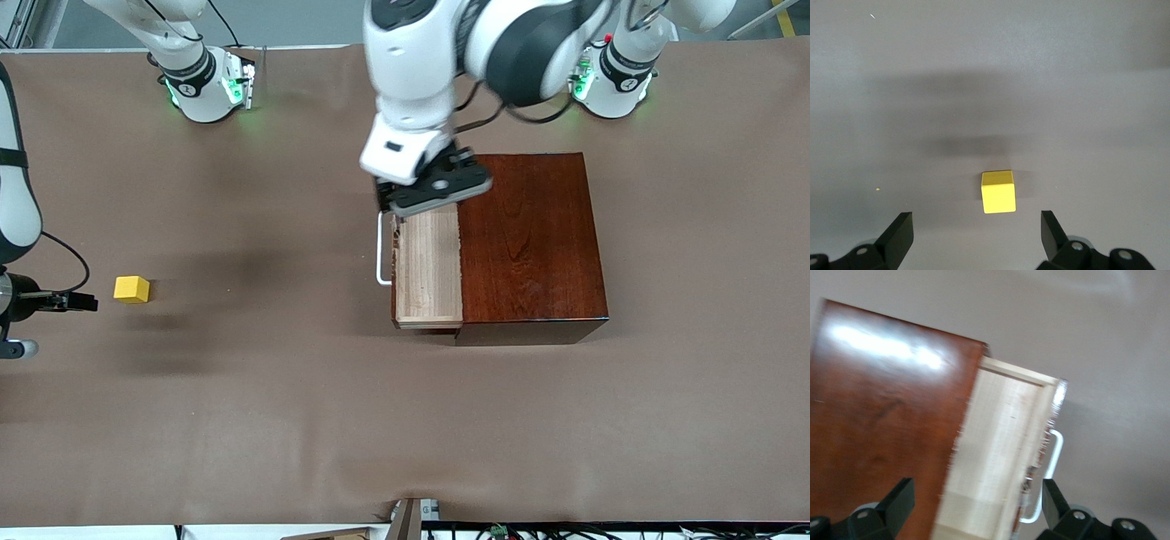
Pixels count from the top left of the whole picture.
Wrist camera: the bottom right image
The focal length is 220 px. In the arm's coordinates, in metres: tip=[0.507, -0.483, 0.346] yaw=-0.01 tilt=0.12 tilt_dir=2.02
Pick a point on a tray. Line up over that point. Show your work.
Tray: pixel (995, 455)
Going straight down, the gripper lands at: (993, 444)
Gap right in the picture ≈ 0.004 m
Gap up in the picture ≈ -0.022 m
Picture right, in the arm's axes = (cos(yaw), sin(yaw)) = (cos(-0.01), sin(-0.01)) = (1.000, -0.010)
Picture up, in the arm's axes = (-sin(yaw), cos(yaw)) = (0.010, 1.000)
Move = gap right × picture right + gap up × picture up = 0.004 × (1.000, -0.010) + (-0.022) × (0.010, 1.000) = (0.004, -0.022) m
Goal = tip + move = (0.507, -0.483) + (0.004, -0.022) = (0.511, -0.505) m
Length of the move = √(0.004² + (-0.022)²) = 0.022 m
Lined up to begin with (within 0.02 m)? 0.022 ≥ 0.02, so no
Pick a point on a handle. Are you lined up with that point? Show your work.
Handle: pixel (1051, 466)
Going straight down, the gripper lands at: (993, 444)
Gap right in the picture ≈ 0.132 m
Gap up in the picture ≈ -0.076 m
Picture right, in the arm's axes = (cos(yaw), sin(yaw)) = (cos(-0.01), sin(-0.01)) = (1.000, -0.010)
Picture up, in the arm's axes = (-sin(yaw), cos(yaw)) = (0.010, 1.000)
Move = gap right × picture right + gap up × picture up = 0.132 × (1.000, -0.010) + (-0.076) × (0.010, 1.000) = (0.131, -0.077) m
Goal = tip + move = (0.507, -0.483) + (0.131, -0.077) = (0.638, -0.560) m
Length of the move = √(0.131² + (-0.077)²) = 0.152 m
Lined up (within 0.02 m)? 0.152 ≥ 0.02, so no
